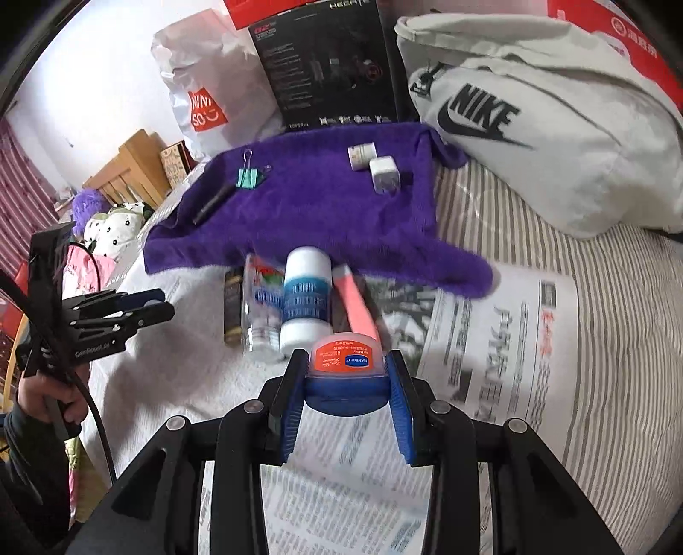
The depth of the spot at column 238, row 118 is 14.0 inches.
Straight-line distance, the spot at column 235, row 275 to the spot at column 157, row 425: 6.4 inches.
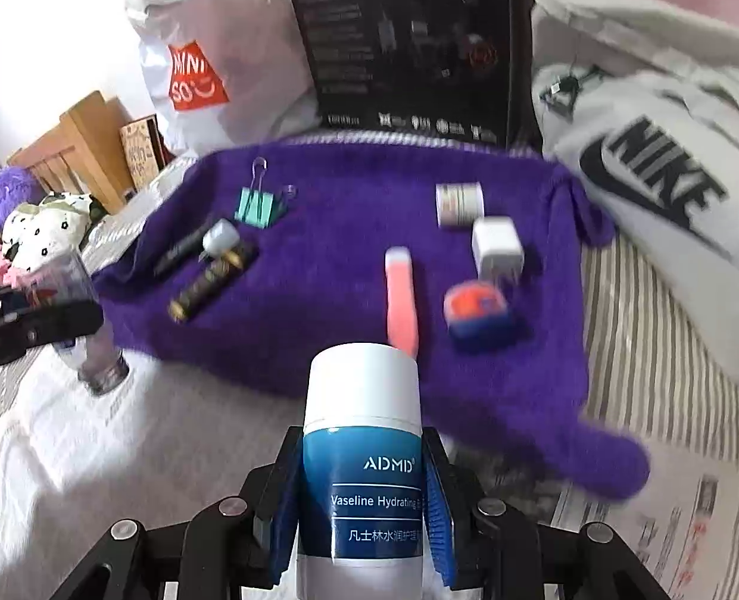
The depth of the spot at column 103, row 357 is 6.1 inches.
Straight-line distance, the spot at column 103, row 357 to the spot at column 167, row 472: 3.0 inches.
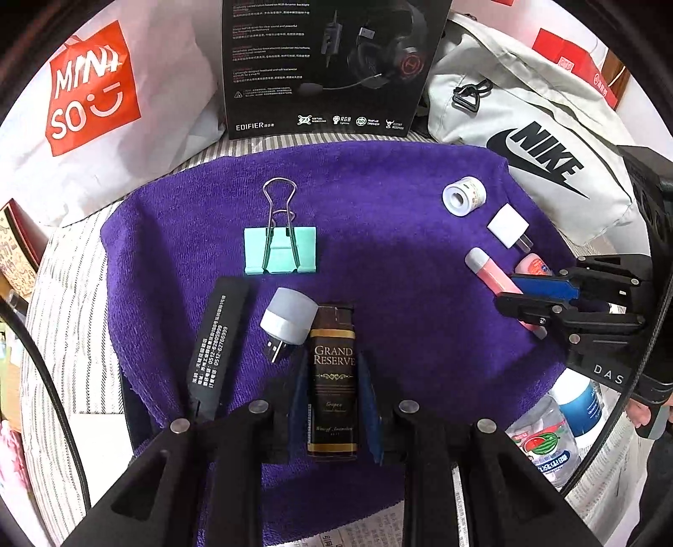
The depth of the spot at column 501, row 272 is 6.2 inches.
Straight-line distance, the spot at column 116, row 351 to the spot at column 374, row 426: 4.4 inches.
